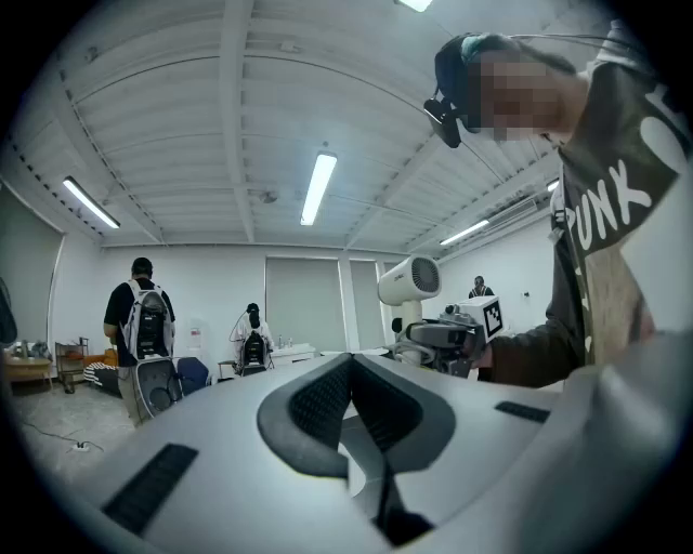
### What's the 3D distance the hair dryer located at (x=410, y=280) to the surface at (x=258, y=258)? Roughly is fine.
3.3 metres

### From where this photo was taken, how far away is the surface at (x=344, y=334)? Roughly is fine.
3.3 metres

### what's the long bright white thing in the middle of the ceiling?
a light fixture

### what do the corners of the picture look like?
dark, from the fisheye lens

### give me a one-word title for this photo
workspace

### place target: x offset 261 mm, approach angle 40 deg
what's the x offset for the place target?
261 mm

